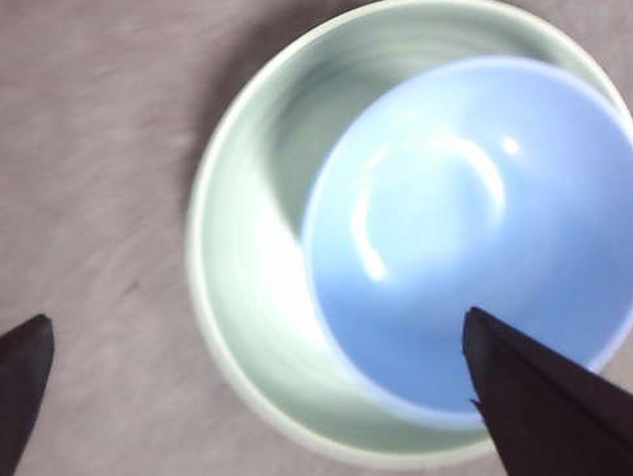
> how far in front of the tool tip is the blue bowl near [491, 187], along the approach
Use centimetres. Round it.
15 cm.
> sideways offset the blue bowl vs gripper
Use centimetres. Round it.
10 cm right.
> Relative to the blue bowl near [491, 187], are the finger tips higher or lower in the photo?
Lower.
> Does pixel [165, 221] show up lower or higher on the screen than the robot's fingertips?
Higher.
